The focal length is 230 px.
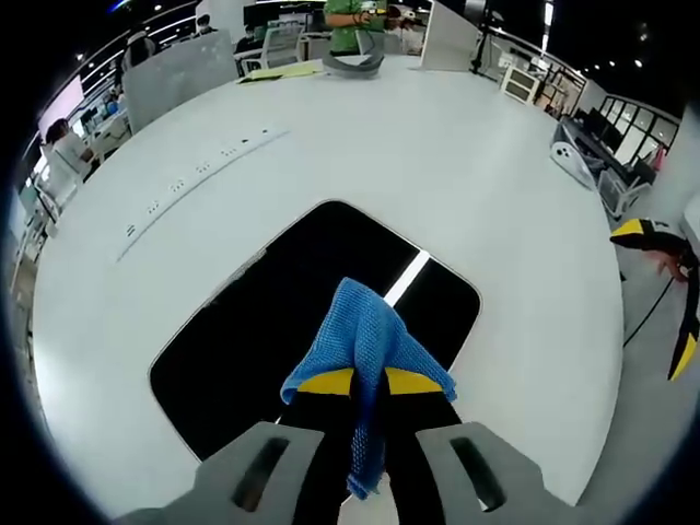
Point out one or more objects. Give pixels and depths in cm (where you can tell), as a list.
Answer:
- mirror [241,328]
- blue cloth [366,350]: 11.1 cm
- white table [438,175]: 24.8 cm

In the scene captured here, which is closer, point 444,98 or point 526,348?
point 526,348

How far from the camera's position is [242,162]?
23.7 cm

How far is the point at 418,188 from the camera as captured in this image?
23.1cm

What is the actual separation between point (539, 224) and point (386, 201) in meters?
0.206

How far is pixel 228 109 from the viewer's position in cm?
34.9

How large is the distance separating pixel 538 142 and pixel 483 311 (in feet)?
1.891

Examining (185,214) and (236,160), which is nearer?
(185,214)

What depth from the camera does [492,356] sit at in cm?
14.9

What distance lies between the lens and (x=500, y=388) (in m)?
0.136

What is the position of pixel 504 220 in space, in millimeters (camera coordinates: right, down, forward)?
(162, -53, 222)

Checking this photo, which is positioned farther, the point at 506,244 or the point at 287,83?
the point at 287,83

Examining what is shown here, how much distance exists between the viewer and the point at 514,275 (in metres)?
0.187

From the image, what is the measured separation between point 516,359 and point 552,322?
0.216 ft

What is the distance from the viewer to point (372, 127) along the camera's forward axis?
0.297 m

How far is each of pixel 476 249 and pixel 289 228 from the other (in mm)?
169

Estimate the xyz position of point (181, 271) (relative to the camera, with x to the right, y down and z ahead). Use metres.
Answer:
(-0.158, 0.004, 0.157)

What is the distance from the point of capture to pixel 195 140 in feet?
0.915
